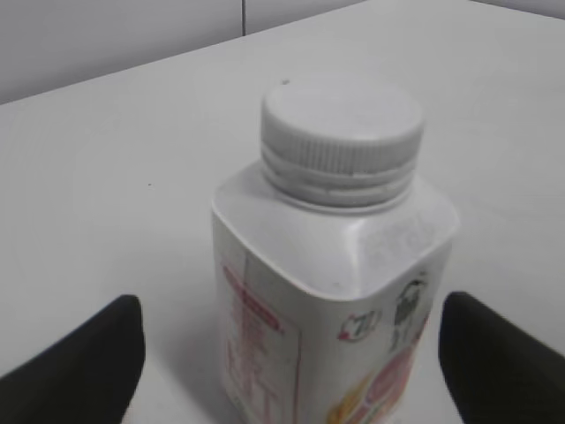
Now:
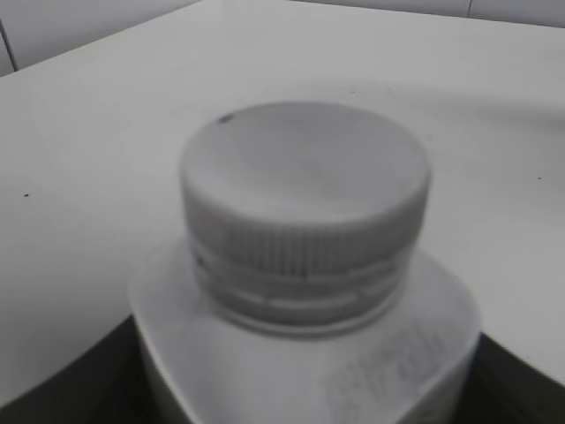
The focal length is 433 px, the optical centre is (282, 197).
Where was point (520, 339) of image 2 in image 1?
out of view
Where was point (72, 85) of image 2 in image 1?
[291, 52]
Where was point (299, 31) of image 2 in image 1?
[486, 32]
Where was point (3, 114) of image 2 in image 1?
[245, 66]
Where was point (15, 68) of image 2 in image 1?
[243, 33]
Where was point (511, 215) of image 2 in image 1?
out of view
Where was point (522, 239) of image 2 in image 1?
out of view
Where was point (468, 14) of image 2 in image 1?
out of view
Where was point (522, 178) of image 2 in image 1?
out of view
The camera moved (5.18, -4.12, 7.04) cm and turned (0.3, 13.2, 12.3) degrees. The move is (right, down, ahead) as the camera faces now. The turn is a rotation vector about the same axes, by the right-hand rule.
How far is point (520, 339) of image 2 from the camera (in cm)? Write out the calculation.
Match in image 1: out of view, so can't triangulate
Estimated depth ≈ 17.2 cm
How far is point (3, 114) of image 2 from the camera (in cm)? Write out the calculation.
Match in image 1: (245, 66)
Lens distortion: small
With the camera's turn undone = (245, 66) rotated by (-0.3, -13.2, -12.3) degrees = (112, 84)
Parallax in x = 112 - 3 = 109 px
Pixels from centre = 112 - 282 = -170 px
Depth = (focal length · move right - pixels from centre · move ahead) / parallax = (433 · 5.18 - (-170) · 7.04) / 109 = (2242.94 - (-1196.8)) / 109 = 3439.74 / 109 = 31.6 cm
